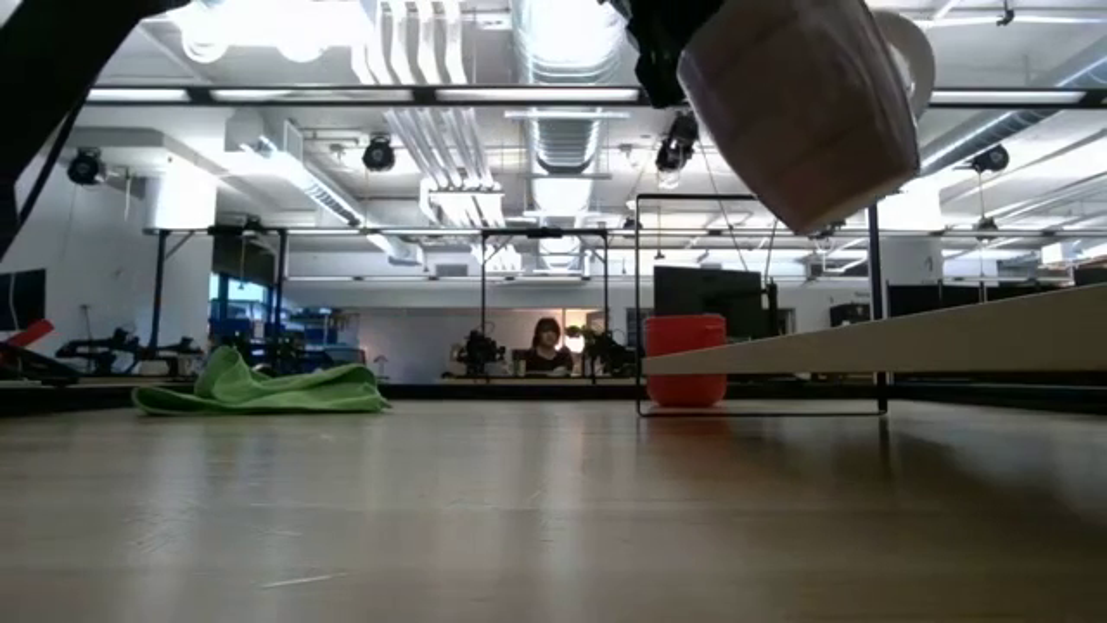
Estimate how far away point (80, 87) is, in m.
0.394
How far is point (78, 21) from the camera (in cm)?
36.9
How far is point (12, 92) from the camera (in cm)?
36.2
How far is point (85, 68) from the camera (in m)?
0.390
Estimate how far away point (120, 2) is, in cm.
38.2
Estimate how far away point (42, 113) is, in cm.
38.4
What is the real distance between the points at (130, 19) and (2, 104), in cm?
9.7
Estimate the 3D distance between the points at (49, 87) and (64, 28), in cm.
4.1
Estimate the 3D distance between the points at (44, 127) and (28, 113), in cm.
1.4
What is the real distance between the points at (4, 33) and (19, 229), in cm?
12.9
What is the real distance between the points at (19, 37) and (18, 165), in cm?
8.5
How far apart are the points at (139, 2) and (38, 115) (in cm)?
10.2
